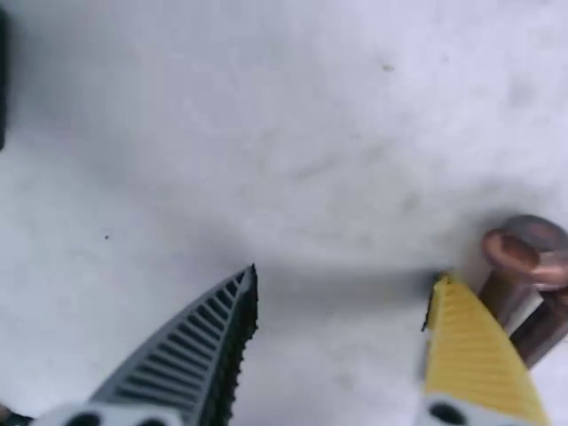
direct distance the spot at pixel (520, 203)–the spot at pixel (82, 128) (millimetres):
125
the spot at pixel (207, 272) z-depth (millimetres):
136
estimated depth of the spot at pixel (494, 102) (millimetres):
98
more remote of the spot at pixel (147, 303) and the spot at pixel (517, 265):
spot at pixel (147, 303)
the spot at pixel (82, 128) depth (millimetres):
116
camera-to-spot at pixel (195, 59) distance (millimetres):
102
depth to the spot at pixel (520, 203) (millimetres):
109
